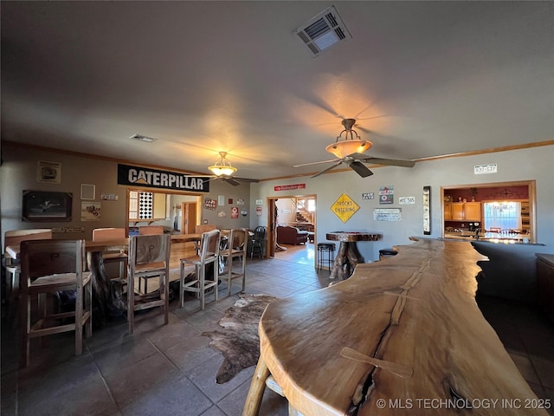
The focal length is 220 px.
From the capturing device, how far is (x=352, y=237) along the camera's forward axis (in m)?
4.51

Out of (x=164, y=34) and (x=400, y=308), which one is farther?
(x=164, y=34)

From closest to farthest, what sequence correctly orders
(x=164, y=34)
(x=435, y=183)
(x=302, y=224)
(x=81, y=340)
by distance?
(x=164, y=34) → (x=81, y=340) → (x=435, y=183) → (x=302, y=224)

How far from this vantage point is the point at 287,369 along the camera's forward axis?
544 millimetres

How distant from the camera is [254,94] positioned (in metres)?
2.11

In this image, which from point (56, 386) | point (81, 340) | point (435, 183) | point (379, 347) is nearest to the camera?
point (379, 347)

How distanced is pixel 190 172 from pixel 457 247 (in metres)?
5.92

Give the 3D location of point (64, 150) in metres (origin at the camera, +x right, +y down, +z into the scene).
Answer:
(-3.87, -1.05, 3.98)

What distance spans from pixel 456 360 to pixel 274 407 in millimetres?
1459

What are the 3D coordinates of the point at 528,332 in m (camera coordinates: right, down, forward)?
(2.93, 1.45, 2.55)

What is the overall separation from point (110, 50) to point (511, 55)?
2854 millimetres

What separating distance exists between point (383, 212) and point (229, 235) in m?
3.40

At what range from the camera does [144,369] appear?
186cm

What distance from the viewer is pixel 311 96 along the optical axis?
2.12 meters

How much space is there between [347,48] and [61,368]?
3.39 meters

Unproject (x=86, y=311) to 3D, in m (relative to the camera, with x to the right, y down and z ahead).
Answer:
(-2.01, 1.09, 2.30)

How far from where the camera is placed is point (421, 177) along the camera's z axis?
175 inches

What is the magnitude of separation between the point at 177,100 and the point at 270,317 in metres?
2.26

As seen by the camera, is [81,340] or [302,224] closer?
[81,340]

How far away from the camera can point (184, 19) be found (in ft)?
4.26

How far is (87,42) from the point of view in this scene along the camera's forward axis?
147cm

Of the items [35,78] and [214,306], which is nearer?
[35,78]

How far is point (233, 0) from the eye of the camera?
1.17 metres
